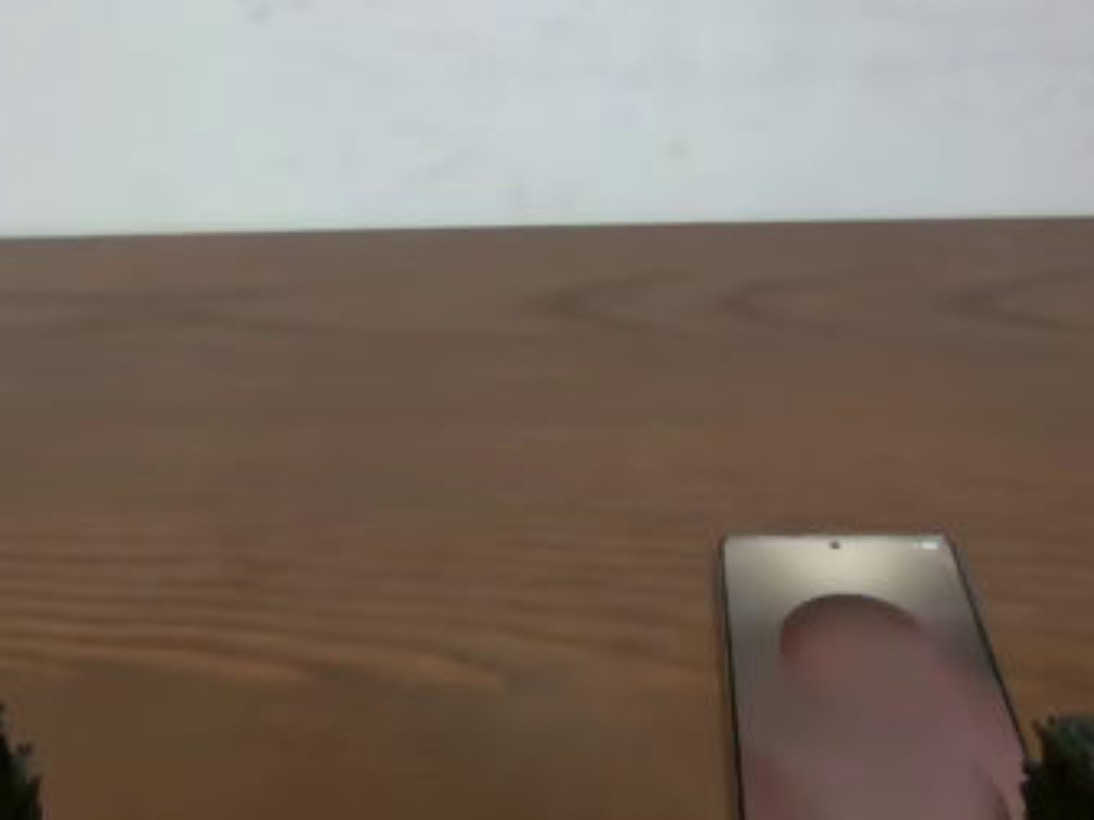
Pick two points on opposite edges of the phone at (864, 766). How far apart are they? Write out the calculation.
Real size ~ 7.6 cm
Edge pixels: (736, 776), (1023, 754)
Size in pixels = sqrt((1023 - 736)**2 + (776 - 754)**2) = 288 px
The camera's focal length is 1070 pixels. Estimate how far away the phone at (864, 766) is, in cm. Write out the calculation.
Depth = focal length * real size / size in pixels = 1070 * 7.6 / 288 = 28.2 cm
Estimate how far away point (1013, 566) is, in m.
0.350
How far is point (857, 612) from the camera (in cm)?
32.6
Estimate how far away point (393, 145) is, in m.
0.597
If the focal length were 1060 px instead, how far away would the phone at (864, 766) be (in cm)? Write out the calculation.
Depth = focal length * real size / size in pixels = 1060 * 7.6 / 288 = 28.0 cm
